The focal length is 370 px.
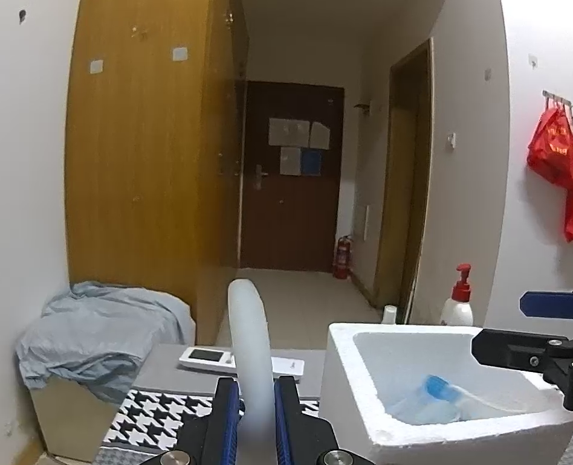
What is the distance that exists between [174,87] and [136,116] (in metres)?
0.19

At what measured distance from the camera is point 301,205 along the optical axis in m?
4.04

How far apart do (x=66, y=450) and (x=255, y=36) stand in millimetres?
4053

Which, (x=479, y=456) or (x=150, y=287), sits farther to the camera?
(x=150, y=287)

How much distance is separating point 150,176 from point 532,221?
164.3 centimetres

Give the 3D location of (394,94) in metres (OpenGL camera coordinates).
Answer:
(0.882, 1.137, -2.794)

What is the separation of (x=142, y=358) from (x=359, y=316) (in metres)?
2.16

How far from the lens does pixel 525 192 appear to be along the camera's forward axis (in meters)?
1.39

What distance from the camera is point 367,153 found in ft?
11.70

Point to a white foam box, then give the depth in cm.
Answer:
(343, 355), 28.0 cm

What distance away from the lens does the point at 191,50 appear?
4.401 ft

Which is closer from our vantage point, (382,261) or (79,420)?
(79,420)

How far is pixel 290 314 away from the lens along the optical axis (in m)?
2.82

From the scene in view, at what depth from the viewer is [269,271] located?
3992 millimetres

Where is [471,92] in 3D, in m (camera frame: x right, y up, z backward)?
(0.952, 0.751, -1.665)

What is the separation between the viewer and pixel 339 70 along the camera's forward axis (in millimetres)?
3827

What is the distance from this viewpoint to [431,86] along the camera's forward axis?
2.11 m

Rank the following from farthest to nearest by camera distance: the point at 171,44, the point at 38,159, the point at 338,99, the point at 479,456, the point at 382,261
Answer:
the point at 338,99 > the point at 382,261 > the point at 171,44 > the point at 38,159 > the point at 479,456
